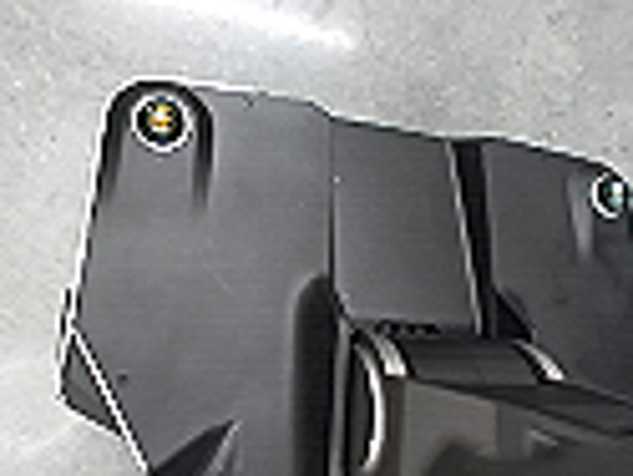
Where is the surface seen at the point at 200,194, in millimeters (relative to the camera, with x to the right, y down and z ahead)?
(-109, -40, 428)

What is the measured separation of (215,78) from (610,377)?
2.287 ft

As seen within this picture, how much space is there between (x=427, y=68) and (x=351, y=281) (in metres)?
0.584

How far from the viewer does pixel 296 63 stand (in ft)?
2.669

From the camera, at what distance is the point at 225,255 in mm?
422

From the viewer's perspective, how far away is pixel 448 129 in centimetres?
89.5

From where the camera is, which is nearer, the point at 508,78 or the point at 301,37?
the point at 301,37

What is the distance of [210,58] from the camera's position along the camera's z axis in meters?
0.756

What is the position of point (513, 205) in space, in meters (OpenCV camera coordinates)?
(0.232, -0.039, 0.548)

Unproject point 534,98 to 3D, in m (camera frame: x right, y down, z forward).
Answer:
(0.453, -0.291, 0.970)

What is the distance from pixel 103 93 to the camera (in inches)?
27.38

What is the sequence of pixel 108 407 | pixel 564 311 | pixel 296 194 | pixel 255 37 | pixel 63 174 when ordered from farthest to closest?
1. pixel 255 37
2. pixel 63 174
3. pixel 564 311
4. pixel 296 194
5. pixel 108 407

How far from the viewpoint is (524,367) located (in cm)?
39.3

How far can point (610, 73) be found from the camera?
3.428ft

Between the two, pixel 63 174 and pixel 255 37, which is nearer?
pixel 63 174

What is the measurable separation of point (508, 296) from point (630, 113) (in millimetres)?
809

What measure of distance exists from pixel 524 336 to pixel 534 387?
163mm

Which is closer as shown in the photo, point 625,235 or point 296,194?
point 296,194

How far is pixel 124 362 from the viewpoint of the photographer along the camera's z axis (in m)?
0.380

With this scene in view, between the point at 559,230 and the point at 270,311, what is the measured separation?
0.369m

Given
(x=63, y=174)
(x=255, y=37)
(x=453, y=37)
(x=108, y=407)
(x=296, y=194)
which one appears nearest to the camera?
(x=108, y=407)

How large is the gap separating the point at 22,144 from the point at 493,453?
0.708 meters

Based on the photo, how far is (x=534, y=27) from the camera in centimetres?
98.8
